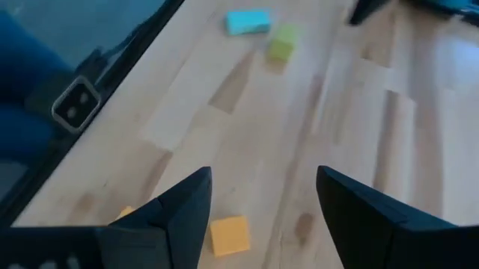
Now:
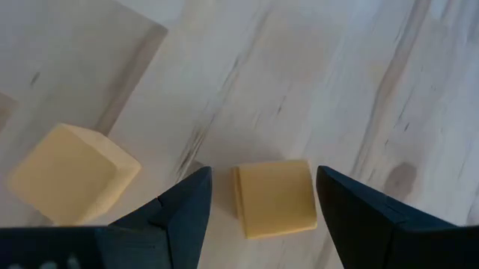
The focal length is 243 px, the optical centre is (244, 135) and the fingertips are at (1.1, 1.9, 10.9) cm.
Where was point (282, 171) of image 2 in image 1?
[232, 221]
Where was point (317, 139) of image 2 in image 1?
[255, 203]
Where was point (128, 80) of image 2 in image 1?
[153, 180]
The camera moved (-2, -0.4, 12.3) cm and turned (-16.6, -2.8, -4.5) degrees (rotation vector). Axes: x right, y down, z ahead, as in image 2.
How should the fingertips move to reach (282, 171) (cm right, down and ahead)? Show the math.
In image 1: (232, 221)
Lens distortion: small
With the camera's turn undone = (232, 221) rotated by (16.6, 2.8, 4.5) degrees = (241, 147)
Parallax in x = 241 - 282 = -41 px
Pixels from centre = 241 - 244 = -3 px
Depth = (focal length · move right - pixels from centre · move ahead) / parallax = (243 · (-2) - (-3) · 12.3) / (-41) = (-486 - (-36.9)) / (-41) = -449.1 / (-41) = 11.0 cm
Right of the camera = (x - centre x) · depth / focal length = (282 - 244) · 11.0 / 243 = 1.7 cm
Down from the camera = (y - centre y) · depth / focal length = (171 - 135) · 11.0 / 243 = 1.6 cm
Offset = (right, down, depth) - fingertips = (1.7, 1.6, 11.0) - (1.1, 1.9, 10.9) = (0.6, -0.3, 0.1) cm
Would closing now pinch that exact spot? yes
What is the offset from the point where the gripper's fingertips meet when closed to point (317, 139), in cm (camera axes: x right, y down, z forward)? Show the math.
In image 1: (255, 203)
Lens distortion: small
With the camera's turn undone = (255, 203) rotated by (16.6, 2.8, 4.5) degrees = (264, 132)
Parallax in x = 264 - 317 = -53 px
Pixels from centre = 264 - 244 = 20 px
Depth = (focal length · move right - pixels from centre · move ahead) / parallax = (243 · (-2) - 20 · 12.3) / (-53) = (-486 - 246) / (-53) = -732 / (-53) = 13.8 cm
Right of the camera = (x - centre x) · depth / focal length = (317 - 244) · 13.8 / 243 = 4.1 cm
Down from the camera = (y - centre y) · depth / focal length = (139 - 135) · 13.8 / 243 = 0.2 cm
Offset = (right, down, depth) - fingertips = (4.1, 0.2, 13.8) - (1.1, 1.9, 10.9) = (3.0, -1.7, 2.9) cm
Would closing now pinch that exact spot? no
